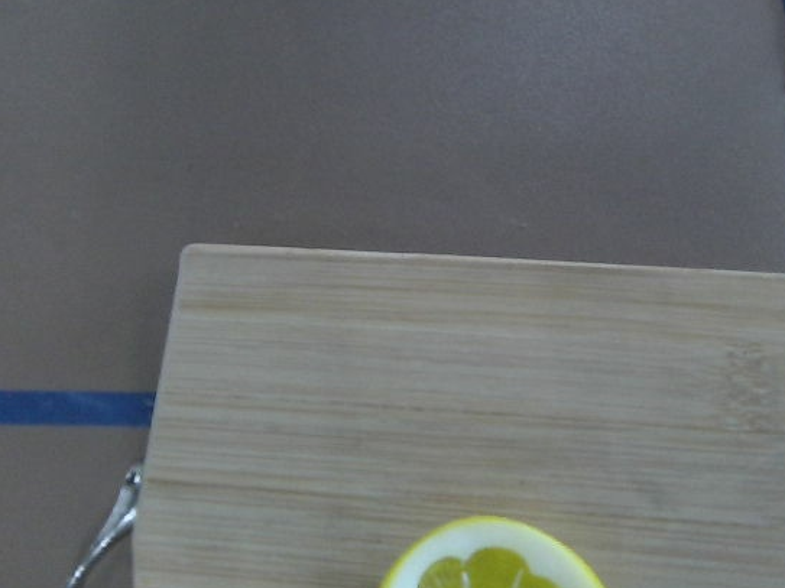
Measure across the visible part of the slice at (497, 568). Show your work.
Real size ≈ 4.2 cm
Edges: (392, 568), (590, 568)
Apparent size = 590 - 392 = 198 px
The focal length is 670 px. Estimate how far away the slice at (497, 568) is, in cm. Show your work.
Depth = focal length × real size / apparent size = 670 × 4.2 / 198 = 14.2 cm
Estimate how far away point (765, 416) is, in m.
0.172
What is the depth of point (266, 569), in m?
0.170
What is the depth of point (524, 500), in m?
0.170
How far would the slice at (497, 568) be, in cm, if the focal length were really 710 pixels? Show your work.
Depth = focal length × real size / apparent size = 710 × 4.2 / 198 = 15.1 cm
